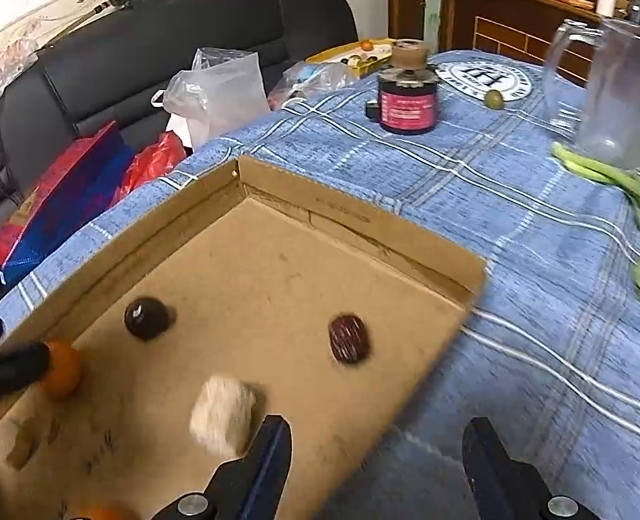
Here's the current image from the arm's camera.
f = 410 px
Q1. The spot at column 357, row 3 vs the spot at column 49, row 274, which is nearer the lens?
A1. the spot at column 49, row 274

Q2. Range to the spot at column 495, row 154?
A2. ~13.5 inches

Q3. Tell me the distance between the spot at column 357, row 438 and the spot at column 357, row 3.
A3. ~58.2 inches

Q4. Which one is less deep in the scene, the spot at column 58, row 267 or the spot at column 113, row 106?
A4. the spot at column 58, row 267

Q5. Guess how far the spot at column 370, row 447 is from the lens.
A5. ~6.8 inches

